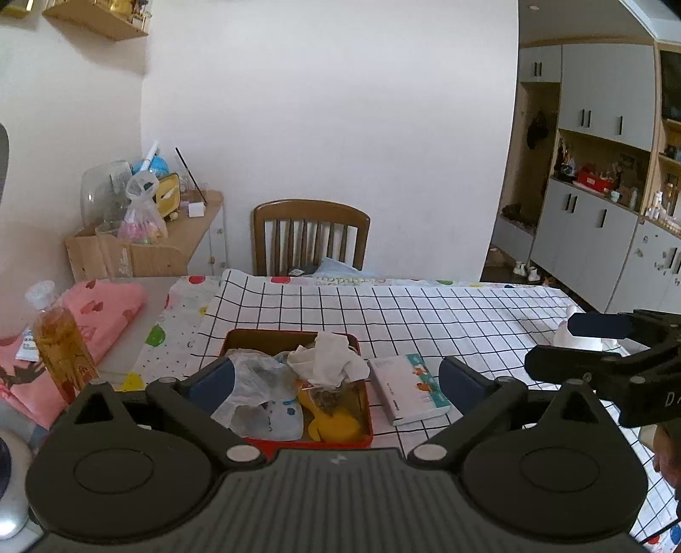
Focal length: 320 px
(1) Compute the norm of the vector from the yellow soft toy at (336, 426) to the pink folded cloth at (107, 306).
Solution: 48.5 cm
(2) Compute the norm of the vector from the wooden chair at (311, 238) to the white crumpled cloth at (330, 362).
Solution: 99.8 cm
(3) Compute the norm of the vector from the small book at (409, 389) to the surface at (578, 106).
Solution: 275.3 cm
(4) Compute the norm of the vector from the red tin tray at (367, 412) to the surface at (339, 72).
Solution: 120.0 cm
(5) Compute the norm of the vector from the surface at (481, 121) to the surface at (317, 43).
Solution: 79.0 cm
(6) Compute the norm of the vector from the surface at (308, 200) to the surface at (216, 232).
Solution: 37.3 cm
